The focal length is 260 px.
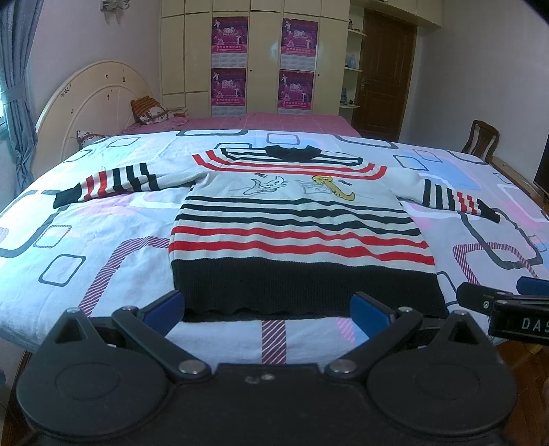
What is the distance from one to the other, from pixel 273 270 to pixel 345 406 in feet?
0.942

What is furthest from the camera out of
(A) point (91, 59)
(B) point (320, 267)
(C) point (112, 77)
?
(C) point (112, 77)

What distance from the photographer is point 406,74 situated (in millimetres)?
2747

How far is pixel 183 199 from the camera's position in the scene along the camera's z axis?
0.475 metres

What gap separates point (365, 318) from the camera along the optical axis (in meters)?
0.118

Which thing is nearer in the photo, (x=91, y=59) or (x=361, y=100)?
(x=91, y=59)

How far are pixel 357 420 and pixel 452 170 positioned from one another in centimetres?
97.1

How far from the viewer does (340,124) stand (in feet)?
6.521

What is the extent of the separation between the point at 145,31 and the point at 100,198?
2.386m

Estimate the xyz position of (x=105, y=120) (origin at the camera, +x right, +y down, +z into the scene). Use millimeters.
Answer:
(-1170, -798, 1417)

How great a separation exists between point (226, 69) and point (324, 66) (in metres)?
1.098

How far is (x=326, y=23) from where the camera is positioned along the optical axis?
205.4 centimetres

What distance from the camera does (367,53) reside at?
2585 millimetres

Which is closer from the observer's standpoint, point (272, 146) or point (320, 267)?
point (320, 267)

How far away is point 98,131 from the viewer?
1.342 m

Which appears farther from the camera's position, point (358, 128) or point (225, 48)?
point (358, 128)

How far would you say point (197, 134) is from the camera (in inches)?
32.67

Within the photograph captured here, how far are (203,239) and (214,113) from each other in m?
2.739

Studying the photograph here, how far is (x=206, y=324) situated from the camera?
0.264m

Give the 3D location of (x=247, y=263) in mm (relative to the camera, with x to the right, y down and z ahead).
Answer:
(-30, 41, 340)

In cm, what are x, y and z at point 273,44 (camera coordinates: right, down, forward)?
(4.2, -204.2, 222.5)

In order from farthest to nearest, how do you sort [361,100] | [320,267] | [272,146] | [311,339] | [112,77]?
[361,100] > [112,77] > [272,146] > [320,267] > [311,339]

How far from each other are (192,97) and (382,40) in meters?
2.609
